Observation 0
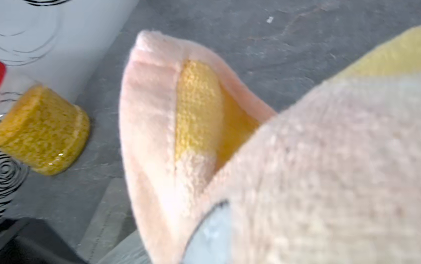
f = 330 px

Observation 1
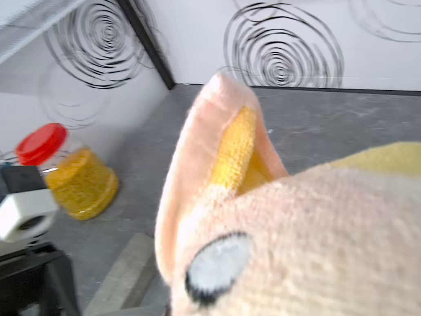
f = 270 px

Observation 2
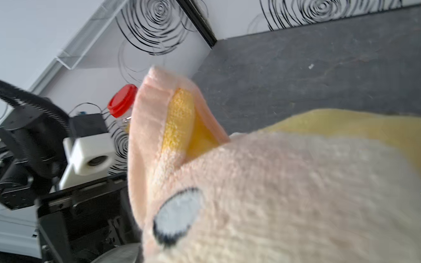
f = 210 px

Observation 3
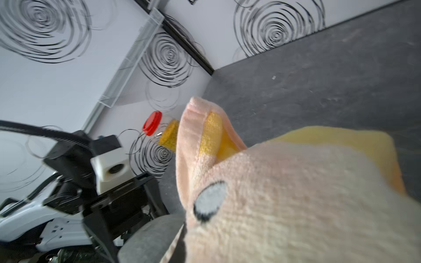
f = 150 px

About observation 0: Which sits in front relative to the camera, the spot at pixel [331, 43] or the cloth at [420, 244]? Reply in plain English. Between the cloth at [420, 244] and the spot at pixel [331, 43], the nearer to the camera turns out to be the cloth at [420, 244].
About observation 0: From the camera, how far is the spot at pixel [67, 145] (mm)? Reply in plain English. The depth of the spot at pixel [67, 145] is 625 mm.
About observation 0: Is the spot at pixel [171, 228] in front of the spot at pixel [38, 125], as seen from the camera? Yes.
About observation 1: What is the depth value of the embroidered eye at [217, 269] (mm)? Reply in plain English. The depth of the embroidered eye at [217, 269] is 62 mm.
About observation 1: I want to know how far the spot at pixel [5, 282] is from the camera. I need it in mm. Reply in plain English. The distance from the camera to the spot at pixel [5, 282] comes out to 230 mm.
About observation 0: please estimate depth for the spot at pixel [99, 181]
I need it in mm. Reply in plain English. The spot at pixel [99, 181] has a depth from the camera of 580 mm.
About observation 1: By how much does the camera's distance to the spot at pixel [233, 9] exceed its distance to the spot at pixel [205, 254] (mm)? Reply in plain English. How much farther the spot at pixel [233, 9] is than the spot at pixel [205, 254] from the camera: 581 mm.
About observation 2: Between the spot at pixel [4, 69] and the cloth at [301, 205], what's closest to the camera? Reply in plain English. Out of the spot at pixel [4, 69] and the cloth at [301, 205], closest to the camera is the cloth at [301, 205].
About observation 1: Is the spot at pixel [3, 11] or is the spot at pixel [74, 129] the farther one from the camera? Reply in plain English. Of the two, the spot at pixel [3, 11] and the spot at pixel [74, 129], the farther is the spot at pixel [74, 129].
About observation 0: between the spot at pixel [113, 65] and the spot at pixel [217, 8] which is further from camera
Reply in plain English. Depth comparison of the spot at pixel [113, 65] and the spot at pixel [217, 8]: the farther is the spot at pixel [113, 65].
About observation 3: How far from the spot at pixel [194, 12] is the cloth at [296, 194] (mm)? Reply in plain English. The distance from the cloth at [296, 194] to the spot at pixel [194, 12] is 801 mm.
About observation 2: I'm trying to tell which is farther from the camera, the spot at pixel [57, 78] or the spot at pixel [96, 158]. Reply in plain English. Measured from the camera, the farther of the spot at pixel [57, 78] and the spot at pixel [96, 158] is the spot at pixel [57, 78].
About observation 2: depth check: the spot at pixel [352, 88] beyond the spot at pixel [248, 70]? No.
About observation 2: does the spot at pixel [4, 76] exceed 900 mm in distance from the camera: No.
